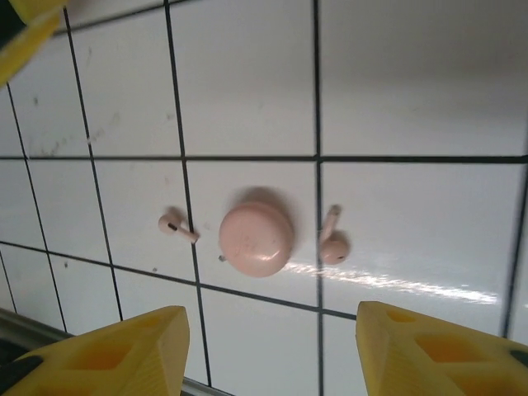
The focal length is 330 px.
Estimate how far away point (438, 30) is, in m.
0.150
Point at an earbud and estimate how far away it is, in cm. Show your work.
Position in the image: (334, 249)
Opposite edges: (334, 205), (334, 264)
Size in the image = 264 - 205 = 59 px
Physical size ≈ 3.7 cm
Distance = focal length * physical size / size in the image = 330 * 3.7 / 59 = 20.7 cm
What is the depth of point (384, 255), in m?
0.188
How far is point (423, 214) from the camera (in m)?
0.173
